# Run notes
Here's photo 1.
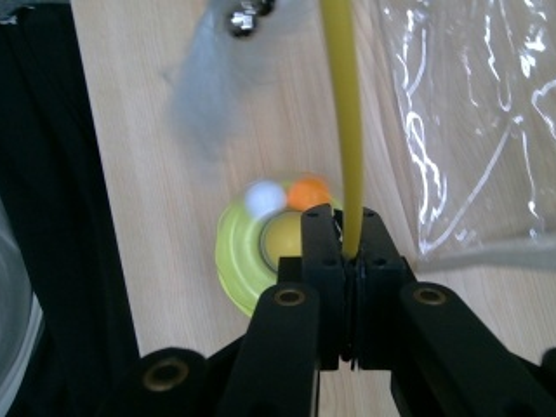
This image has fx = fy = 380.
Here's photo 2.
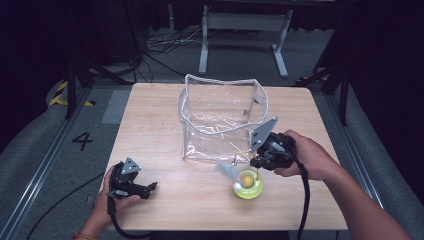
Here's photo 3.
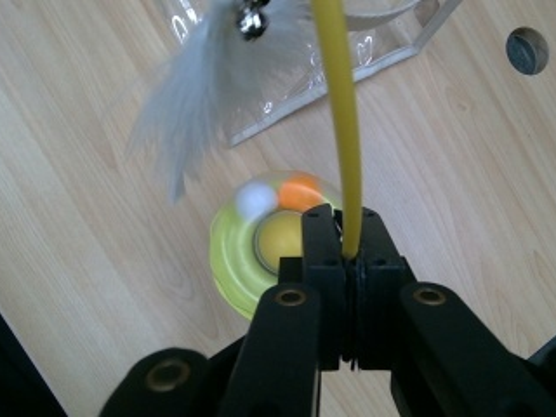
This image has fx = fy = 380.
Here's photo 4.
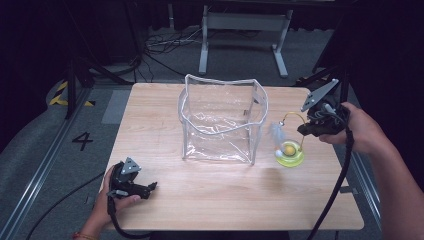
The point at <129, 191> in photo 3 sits 30.8 cm from the camera.
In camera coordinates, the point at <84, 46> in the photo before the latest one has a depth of 31.0 cm.
